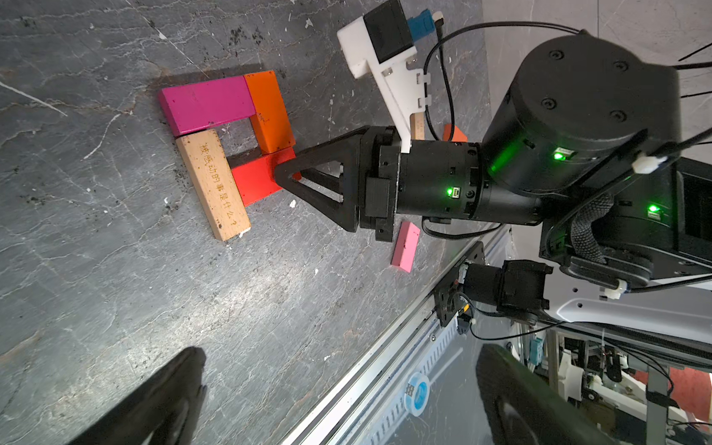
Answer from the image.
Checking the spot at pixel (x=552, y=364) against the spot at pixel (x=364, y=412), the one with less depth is the spot at pixel (x=364, y=412).
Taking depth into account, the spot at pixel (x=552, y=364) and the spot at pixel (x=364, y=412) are 115.1 cm apart.
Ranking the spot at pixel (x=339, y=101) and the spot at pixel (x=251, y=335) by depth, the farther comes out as the spot at pixel (x=339, y=101).
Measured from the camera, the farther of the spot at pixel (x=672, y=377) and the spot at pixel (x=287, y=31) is the spot at pixel (x=672, y=377).
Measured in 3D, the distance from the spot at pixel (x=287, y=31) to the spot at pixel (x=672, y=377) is 97.9 cm.
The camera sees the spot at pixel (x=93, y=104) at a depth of 15.9 cm.
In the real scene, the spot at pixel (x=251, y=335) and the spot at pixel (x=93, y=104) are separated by 19.2 cm, point to point.
